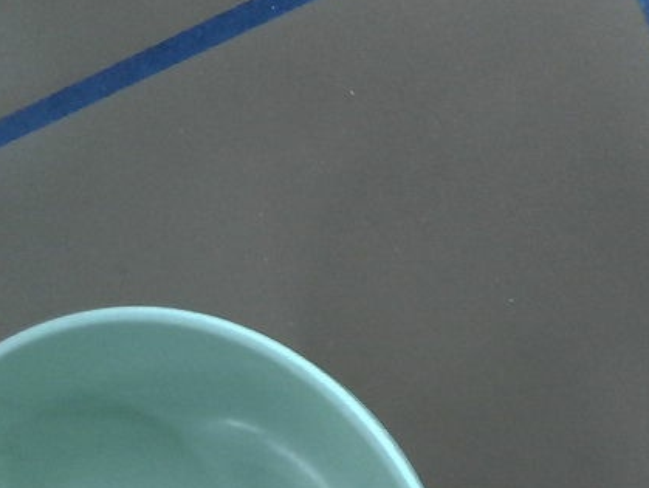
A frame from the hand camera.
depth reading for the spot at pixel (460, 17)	23 cm
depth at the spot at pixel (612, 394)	21 cm
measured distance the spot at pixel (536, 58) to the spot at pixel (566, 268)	7 cm
